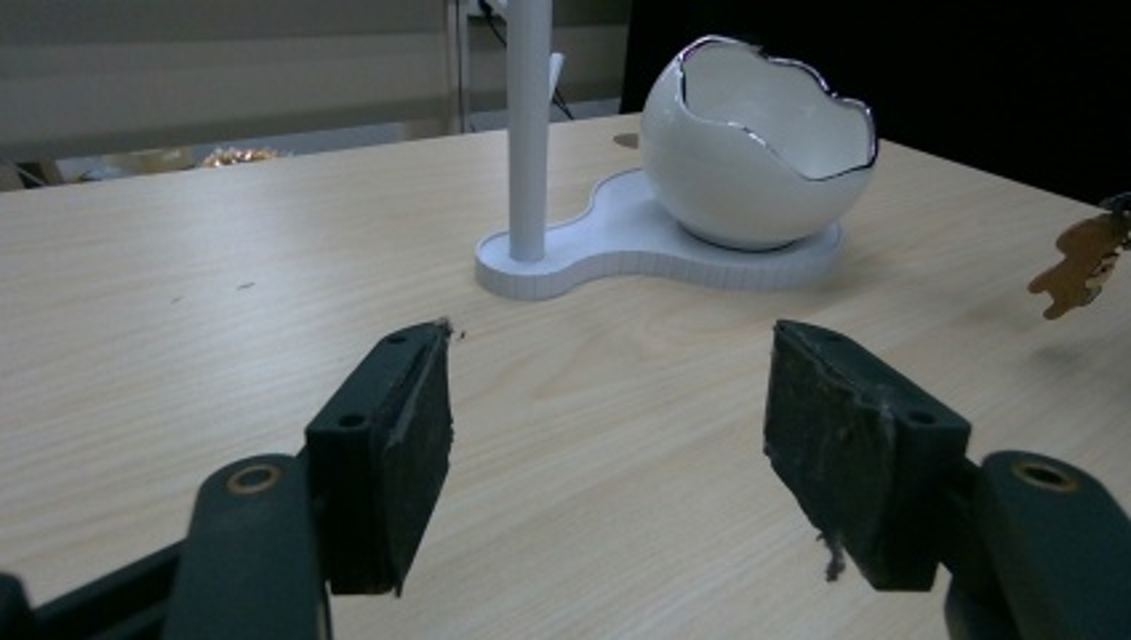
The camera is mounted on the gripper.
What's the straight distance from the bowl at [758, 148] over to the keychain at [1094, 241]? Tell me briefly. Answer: 159 millimetres
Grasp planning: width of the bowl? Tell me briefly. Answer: I'd estimate 126 millimetres.
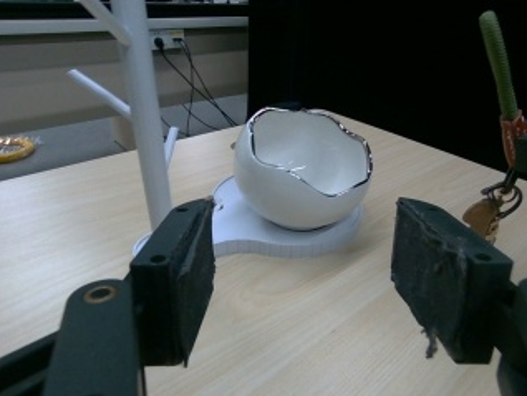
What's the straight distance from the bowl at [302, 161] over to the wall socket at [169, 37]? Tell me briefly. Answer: 1429 millimetres
